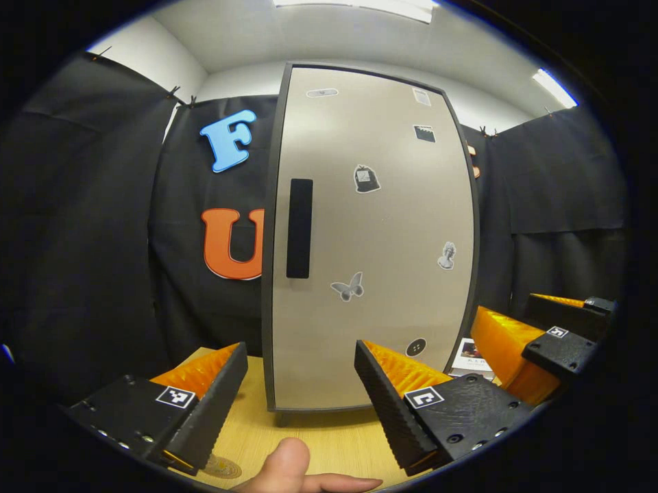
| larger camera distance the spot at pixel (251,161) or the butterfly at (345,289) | the spot at pixel (251,161) |
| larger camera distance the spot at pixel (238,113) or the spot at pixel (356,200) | the spot at pixel (238,113) |
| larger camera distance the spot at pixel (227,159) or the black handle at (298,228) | the spot at pixel (227,159) |
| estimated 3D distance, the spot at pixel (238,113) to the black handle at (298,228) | 1018mm |
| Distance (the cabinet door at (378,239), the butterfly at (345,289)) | 100mm |
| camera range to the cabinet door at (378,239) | 334mm |
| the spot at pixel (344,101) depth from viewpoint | 341mm |
